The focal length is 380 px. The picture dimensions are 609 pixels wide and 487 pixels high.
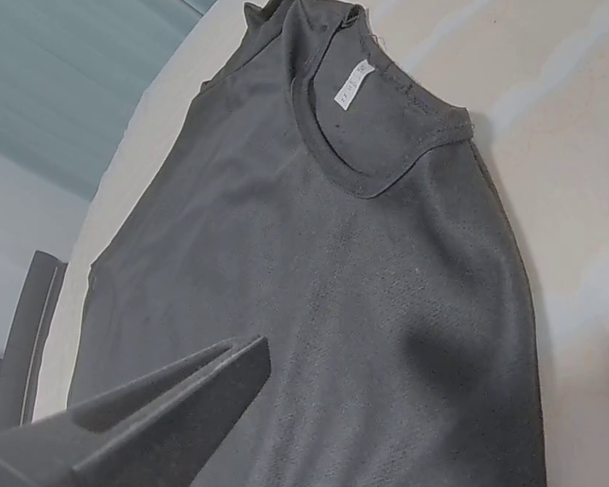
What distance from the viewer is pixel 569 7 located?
108 millimetres

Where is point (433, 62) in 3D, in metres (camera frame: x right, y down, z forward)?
(0.061, -0.090, 0.167)

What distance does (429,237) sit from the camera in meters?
0.130

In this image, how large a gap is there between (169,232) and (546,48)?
35.0cm

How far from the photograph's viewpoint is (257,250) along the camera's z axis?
0.232 metres

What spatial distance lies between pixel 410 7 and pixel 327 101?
0.268 ft

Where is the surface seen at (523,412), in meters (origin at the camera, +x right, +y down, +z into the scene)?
(0.053, 0.047, 0.087)

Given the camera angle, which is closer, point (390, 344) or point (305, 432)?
point (390, 344)

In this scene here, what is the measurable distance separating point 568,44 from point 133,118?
155.3 cm

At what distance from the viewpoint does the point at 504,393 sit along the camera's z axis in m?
0.093

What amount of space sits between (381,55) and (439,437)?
19.4 centimetres

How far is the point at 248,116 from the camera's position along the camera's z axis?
0.324m

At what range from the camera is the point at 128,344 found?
1.206ft

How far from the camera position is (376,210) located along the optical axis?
0.527ft

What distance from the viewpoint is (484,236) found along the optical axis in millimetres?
112

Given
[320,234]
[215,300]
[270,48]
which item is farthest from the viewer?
[270,48]

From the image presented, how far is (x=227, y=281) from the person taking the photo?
25.1 centimetres

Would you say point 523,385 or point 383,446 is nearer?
point 523,385

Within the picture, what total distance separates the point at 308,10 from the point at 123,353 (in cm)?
35.7

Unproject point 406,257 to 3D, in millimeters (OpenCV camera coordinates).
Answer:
(36, 6, 138)

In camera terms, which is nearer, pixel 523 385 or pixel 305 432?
pixel 523 385

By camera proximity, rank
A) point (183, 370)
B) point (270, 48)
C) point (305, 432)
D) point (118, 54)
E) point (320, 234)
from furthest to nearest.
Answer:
point (118, 54) → point (270, 48) → point (320, 234) → point (305, 432) → point (183, 370)

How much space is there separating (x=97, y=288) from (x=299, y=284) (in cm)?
49.6
